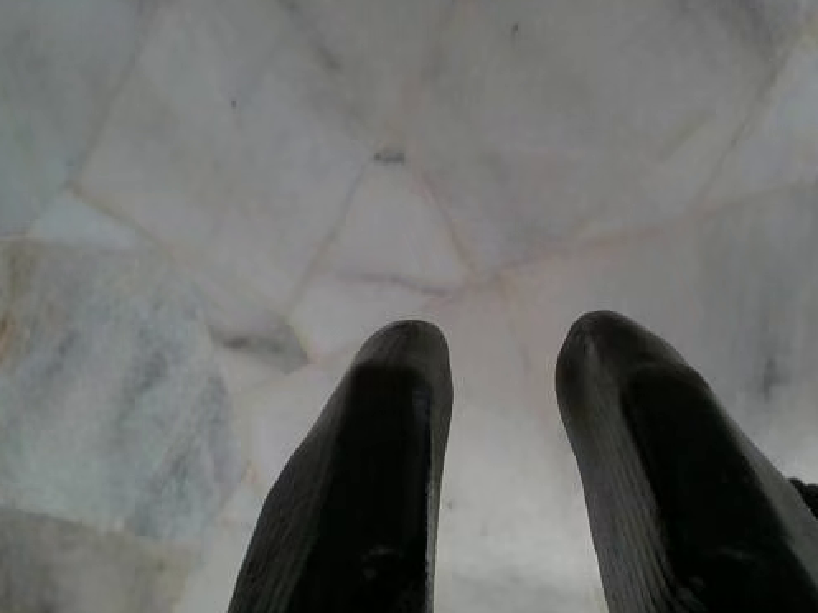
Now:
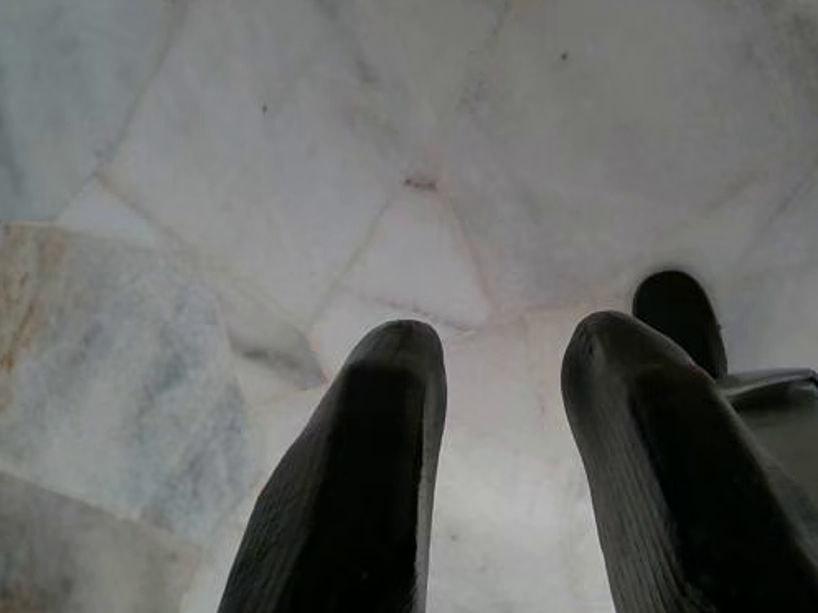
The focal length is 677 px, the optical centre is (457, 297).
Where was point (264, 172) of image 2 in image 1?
[236, 162]
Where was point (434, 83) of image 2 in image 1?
[395, 62]
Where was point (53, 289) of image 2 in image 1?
[27, 302]
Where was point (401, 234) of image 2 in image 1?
[374, 207]
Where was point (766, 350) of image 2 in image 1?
[733, 280]
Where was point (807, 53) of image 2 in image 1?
[736, 3]
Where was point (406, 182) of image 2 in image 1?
[375, 157]
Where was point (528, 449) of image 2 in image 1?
[515, 404]
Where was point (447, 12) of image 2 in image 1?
out of view
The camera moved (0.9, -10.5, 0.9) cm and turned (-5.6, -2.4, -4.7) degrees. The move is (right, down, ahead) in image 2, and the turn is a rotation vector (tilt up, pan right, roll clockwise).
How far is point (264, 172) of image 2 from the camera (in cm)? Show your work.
In image 1: (236, 162)
Lens distortion: small
With the camera's turn undone = (236, 162) rotated by (5.6, 2.4, 4.7) degrees = (276, 77)
Shift in y = 77 - 172 = -95 px
Pixels from centre = 77 - 297 = -220 px
Depth = (focal length · move down - pixels from centre · move ahead) / shift = (677 · (-10.5) - (-220) · 0.9) / (-95) = (-7108.5 - (-198)) / (-95) = -6910.5 / (-95) = 72.7 cm
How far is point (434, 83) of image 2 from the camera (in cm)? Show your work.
In image 1: (395, 62)
Lens distortion: small
With the camera's turn undone = (395, 62) rotated by (5.6, 2.4, 4.7) degrees = (445, -18)
Shift in y = -18 - 83 = -101 px
Pixels from centre = -18 - 297 = -315 px
Depth = (focal length · move down - pixels from centre · move ahead) / shift = (677 · (-10.5) - (-315) · 0.9) / (-101) = (-7108.5 - (-283.5)) / (-101) = -6825 / (-101) = 67.6 cm
